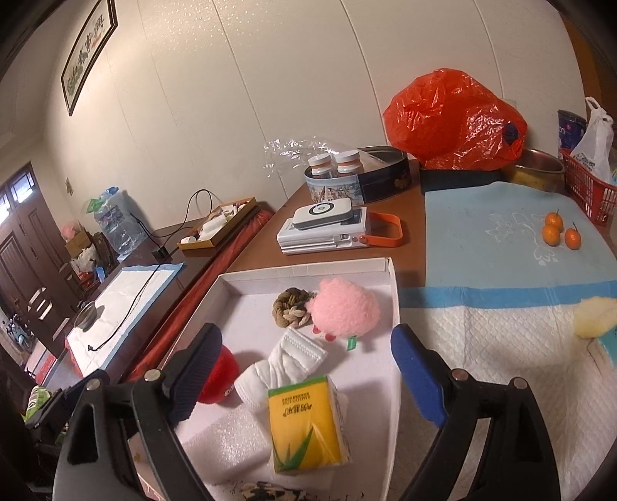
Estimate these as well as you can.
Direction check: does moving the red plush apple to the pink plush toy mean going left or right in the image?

right

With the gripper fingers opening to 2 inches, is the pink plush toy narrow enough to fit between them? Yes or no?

no

